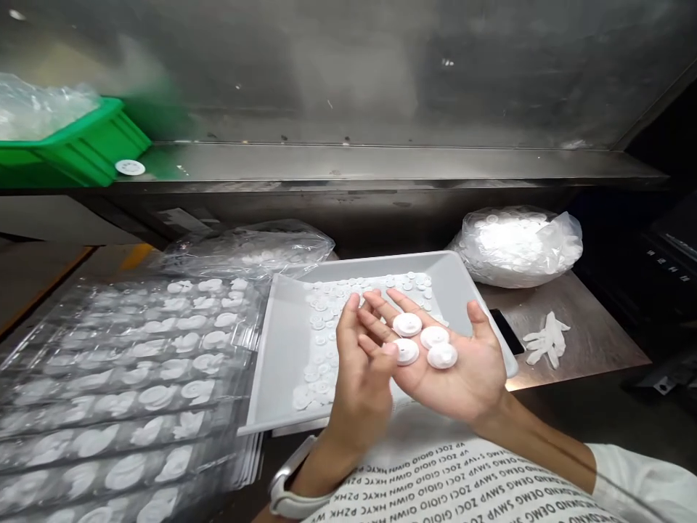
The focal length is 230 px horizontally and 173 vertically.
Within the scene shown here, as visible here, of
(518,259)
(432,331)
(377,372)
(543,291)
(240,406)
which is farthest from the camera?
(543,291)

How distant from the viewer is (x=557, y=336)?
0.469 meters

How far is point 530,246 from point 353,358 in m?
0.455

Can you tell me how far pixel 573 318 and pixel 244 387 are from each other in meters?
0.786

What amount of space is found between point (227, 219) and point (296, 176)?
348mm

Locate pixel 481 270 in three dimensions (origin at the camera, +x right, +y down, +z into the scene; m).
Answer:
(0.342, 0.032, 0.542)

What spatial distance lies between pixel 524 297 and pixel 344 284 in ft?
1.706

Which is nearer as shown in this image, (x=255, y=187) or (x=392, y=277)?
(x=255, y=187)

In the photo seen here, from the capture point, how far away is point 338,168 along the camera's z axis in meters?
0.407

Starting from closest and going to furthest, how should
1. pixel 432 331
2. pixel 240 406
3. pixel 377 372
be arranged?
pixel 377 372, pixel 432 331, pixel 240 406

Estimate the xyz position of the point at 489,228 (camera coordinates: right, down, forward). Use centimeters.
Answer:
(32.0, -10.3, 47.3)

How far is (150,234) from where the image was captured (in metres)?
0.735

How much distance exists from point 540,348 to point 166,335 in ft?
2.508

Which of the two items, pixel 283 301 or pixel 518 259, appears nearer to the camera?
pixel 518 259

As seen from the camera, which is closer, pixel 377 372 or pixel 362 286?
pixel 377 372

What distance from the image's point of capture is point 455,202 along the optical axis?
596 mm

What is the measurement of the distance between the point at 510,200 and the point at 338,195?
19.02 inches

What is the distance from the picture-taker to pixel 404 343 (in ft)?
0.655

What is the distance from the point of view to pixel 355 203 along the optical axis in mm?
616

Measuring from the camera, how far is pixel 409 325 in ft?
0.671

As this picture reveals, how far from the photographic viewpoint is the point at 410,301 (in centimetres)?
22.8

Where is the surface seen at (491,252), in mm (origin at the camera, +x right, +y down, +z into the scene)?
(271, -23, 393)

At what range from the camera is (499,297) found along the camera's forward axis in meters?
0.582
